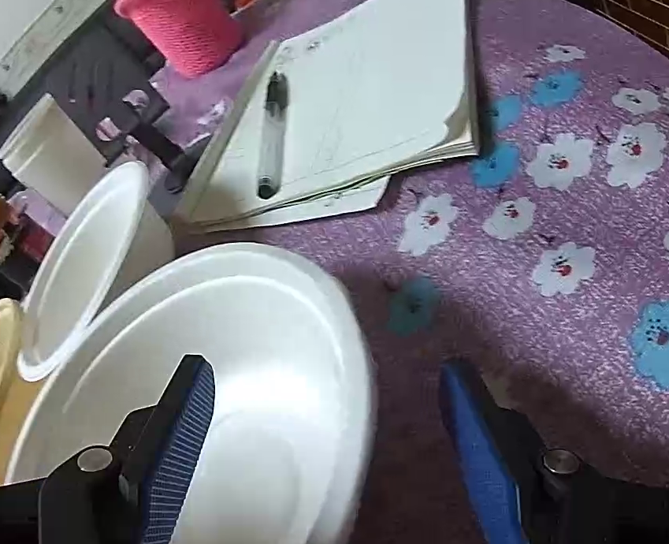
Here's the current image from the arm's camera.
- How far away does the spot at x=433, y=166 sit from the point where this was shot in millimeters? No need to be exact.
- 199 millimetres
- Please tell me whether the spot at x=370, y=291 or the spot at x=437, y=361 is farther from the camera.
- The spot at x=370, y=291
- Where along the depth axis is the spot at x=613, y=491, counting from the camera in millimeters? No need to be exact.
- 65 millimetres
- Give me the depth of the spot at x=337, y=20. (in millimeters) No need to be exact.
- 330 millimetres
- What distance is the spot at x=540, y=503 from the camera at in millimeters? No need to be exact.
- 68 millimetres
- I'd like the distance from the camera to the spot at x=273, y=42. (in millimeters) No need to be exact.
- 364 millimetres
